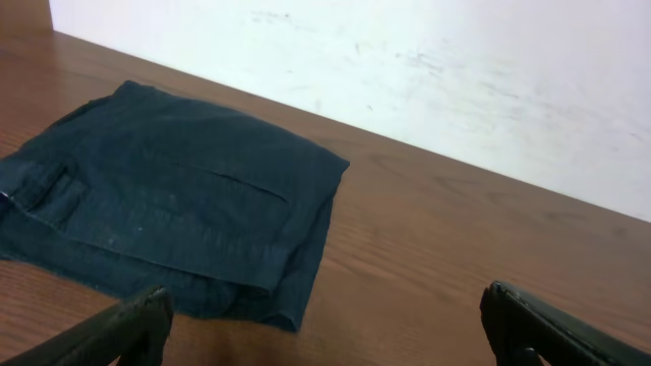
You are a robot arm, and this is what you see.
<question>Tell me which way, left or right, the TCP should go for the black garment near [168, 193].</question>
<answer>Left</answer>
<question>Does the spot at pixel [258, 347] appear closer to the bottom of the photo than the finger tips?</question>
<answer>Yes</answer>
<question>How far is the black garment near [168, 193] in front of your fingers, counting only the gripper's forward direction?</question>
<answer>168 millimeters</answer>
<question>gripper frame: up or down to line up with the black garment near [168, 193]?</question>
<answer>Down</answer>
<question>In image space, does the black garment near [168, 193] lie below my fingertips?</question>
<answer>No</answer>
